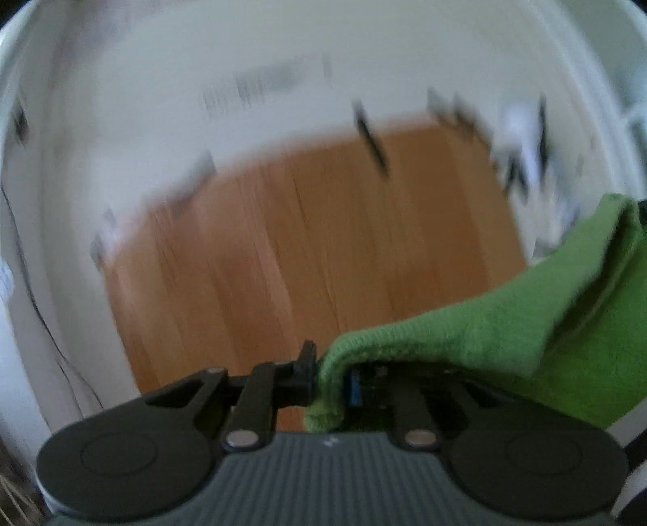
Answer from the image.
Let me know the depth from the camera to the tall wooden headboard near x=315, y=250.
The camera is 0.504 metres from the tall wooden headboard near x=315, y=250.

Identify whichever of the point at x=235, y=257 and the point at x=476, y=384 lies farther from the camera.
The point at x=235, y=257, by depth.

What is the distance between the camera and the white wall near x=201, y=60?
The depth is 0.472 metres.

